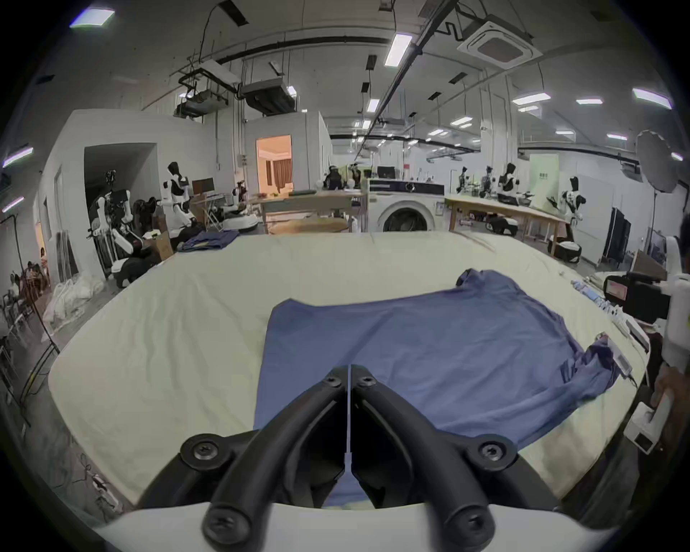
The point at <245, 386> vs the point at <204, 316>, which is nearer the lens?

point at <245, 386>

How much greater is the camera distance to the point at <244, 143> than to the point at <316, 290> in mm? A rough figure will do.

4391

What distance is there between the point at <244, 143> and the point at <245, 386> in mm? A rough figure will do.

6909

